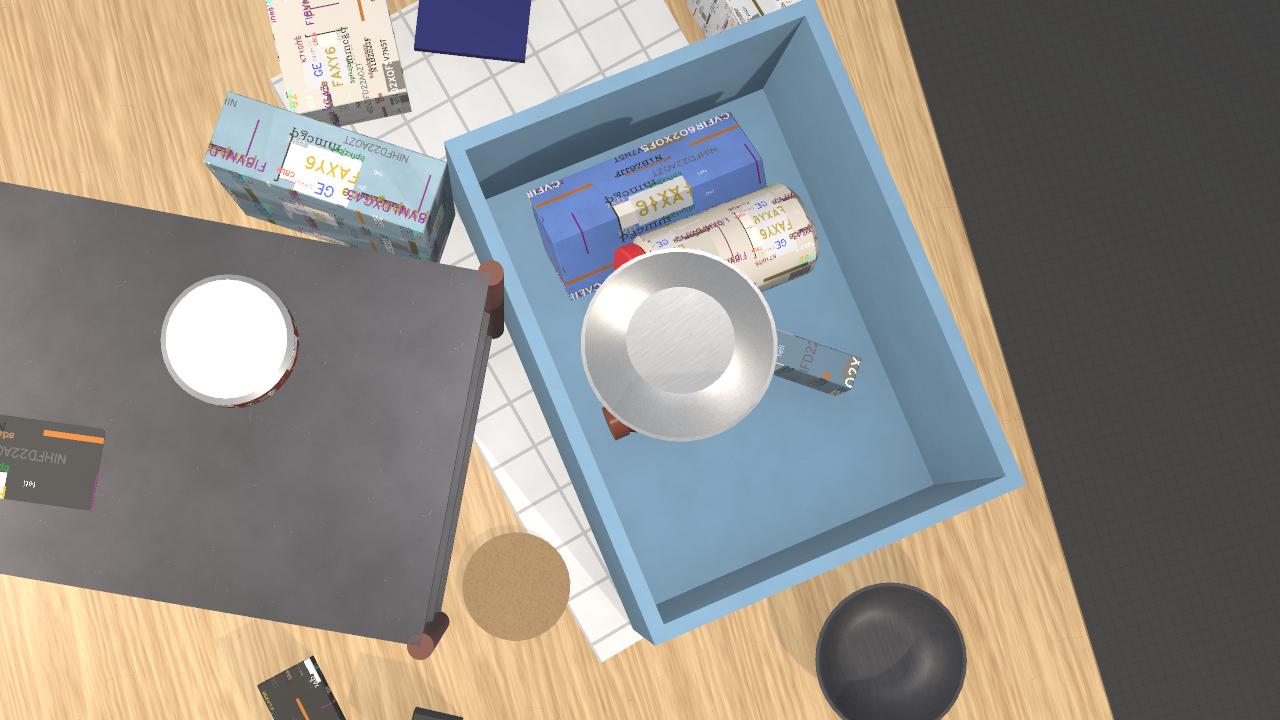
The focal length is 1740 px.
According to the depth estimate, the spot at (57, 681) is 1.43 meters from the camera.
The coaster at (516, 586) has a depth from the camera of 1.46 meters.
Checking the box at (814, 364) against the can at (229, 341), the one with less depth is the can.
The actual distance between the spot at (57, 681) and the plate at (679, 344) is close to 0.59 meters.
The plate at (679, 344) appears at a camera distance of 1.36 meters.
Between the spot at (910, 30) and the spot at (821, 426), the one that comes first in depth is the spot at (821, 426).
